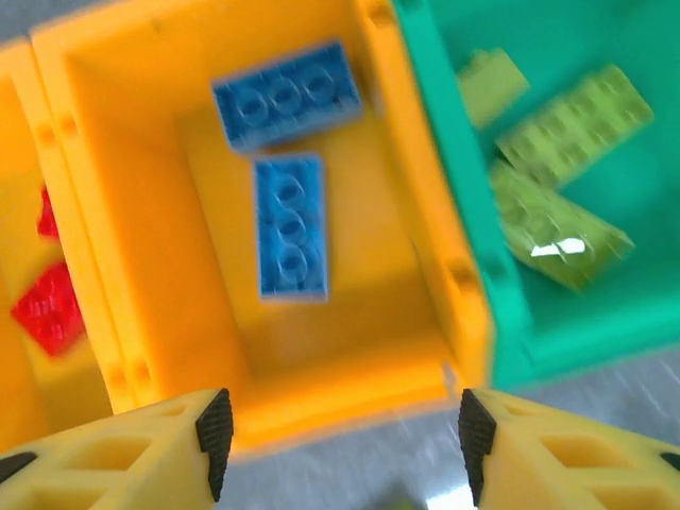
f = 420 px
Next: overall length of the blue lego seen at (293, 98).
[A] 6.2 centimeters [B] 11.9 centimeters [C] 22.5 centimeters
Answer: [A]
Quick check: width of the blue lego seen at (293, 98)?
[A] 7.3 centimeters [B] 15.7 centimeters [C] 3.3 centimeters
Answer: [C]
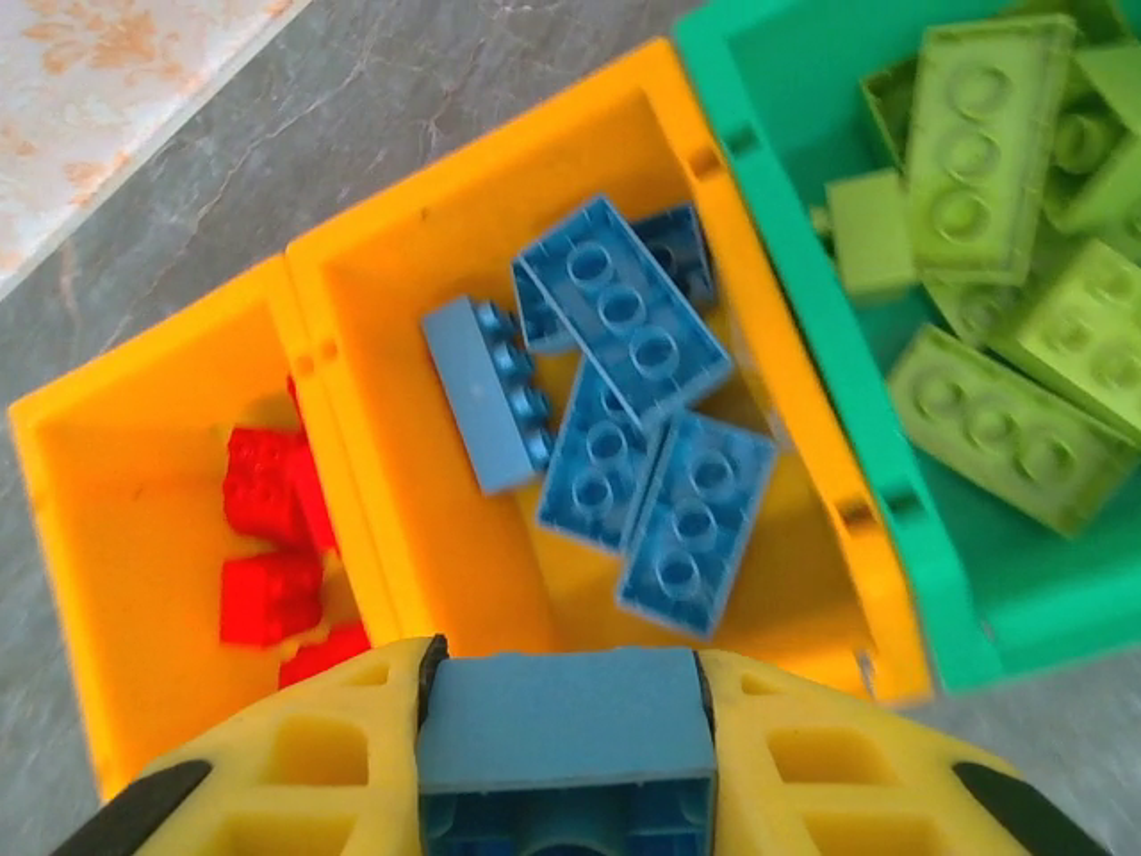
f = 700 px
Next: overall length of the small blue brick seen at (628, 316).
[A] 12.0 centimeters [B] 22.2 centimeters [C] 40.9 centimeters [D] 6.5 centimeters
Answer: [D]
Quick check: width of the small blue brick seen at (628, 316)?
[A] 3.1 centimeters [B] 1.4 centimeters [C] 6.7 centimeters
Answer: [A]
